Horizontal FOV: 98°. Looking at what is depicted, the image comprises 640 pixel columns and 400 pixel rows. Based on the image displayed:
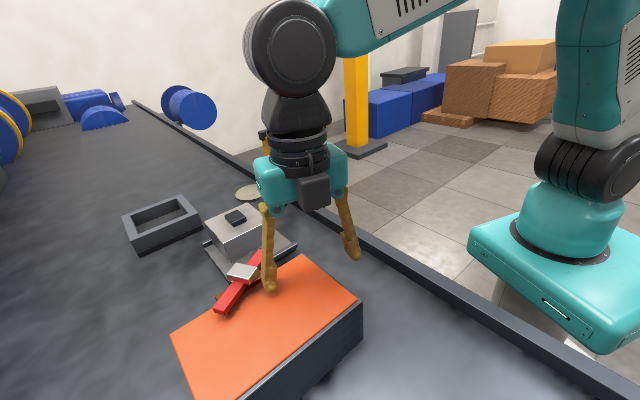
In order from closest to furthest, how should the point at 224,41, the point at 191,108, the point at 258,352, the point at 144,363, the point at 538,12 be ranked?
the point at 258,352 → the point at 144,363 → the point at 191,108 → the point at 224,41 → the point at 538,12

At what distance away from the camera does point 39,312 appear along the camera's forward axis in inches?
19.27

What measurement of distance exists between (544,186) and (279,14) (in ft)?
1.954

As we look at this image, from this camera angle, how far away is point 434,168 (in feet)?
8.985

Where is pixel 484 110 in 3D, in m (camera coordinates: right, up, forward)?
(2.030, 1.105, 3.463)

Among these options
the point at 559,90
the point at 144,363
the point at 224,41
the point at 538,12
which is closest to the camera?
the point at 144,363

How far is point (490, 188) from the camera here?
2334 millimetres

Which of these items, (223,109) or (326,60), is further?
(223,109)

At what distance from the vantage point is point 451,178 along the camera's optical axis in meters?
2.539

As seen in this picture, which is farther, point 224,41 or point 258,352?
point 224,41

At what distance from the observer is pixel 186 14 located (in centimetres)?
274.2

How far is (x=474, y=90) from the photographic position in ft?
11.357

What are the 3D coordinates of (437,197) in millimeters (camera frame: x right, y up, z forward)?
(960, 20, 2293)

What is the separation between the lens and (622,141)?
42.8 centimetres

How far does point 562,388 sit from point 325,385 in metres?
0.271

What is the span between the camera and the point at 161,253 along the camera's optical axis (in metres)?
0.598

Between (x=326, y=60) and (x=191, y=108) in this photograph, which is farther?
(x=191, y=108)

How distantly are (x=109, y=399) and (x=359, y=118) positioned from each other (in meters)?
3.037

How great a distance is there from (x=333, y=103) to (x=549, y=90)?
2.635 meters

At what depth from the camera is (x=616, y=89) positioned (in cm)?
37.7

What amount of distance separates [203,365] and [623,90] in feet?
2.064

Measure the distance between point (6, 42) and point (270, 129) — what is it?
3.150 m

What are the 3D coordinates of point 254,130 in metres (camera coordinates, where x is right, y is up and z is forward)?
(-0.846, 0.898, 3.625)
